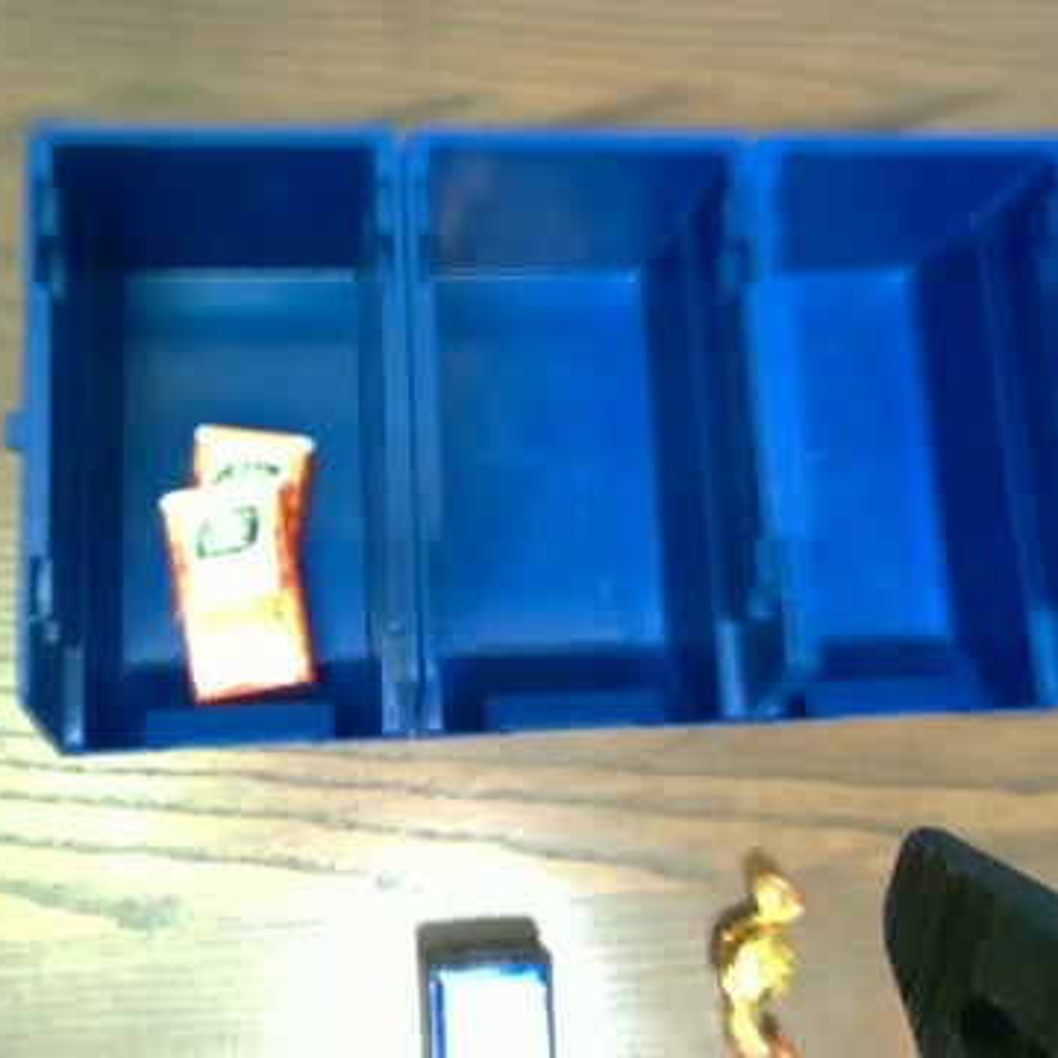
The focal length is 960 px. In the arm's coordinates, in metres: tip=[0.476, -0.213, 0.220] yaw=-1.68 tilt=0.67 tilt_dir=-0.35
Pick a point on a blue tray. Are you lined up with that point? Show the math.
Blue tray: pixel (562, 706)
Going straight down, the gripper lands at: (330, 759)
Offset right in the image ≈ 0.068 m
Offset up in the image ≈ 0.019 m
Image right, in the arm's axes = (cos(yaw), sin(yaw)) = (cos(-1.68), sin(-1.68)) = (-0.109, -0.994)
Image up, in the arm's axes = (-sin(yaw), cos(yaw)) = (0.994, -0.109)
Move = offset right × image right + offset up × image up = 0.068 × (-0.109, -0.994) + 0.019 × (0.994, -0.109) = (0.011, -0.070) m
Goal = tip + move = (0.476, -0.213) + (0.011, -0.070) = (0.487, -0.283) m
Length of the move = √(0.011² + (-0.070)²) = 0.071 m
Lined up (within 0.02 m)? 0.071 ≥ 0.02, so no
